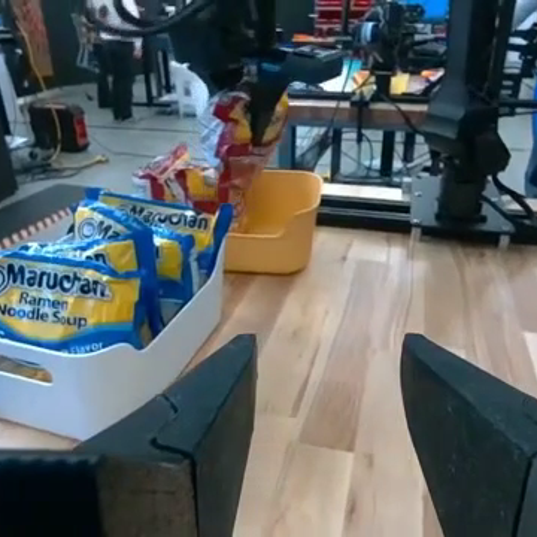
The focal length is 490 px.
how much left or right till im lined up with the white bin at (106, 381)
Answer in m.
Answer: It's 0.124 meters to the left.
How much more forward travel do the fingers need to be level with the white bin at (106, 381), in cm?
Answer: Looks like 15.8 centimeters.
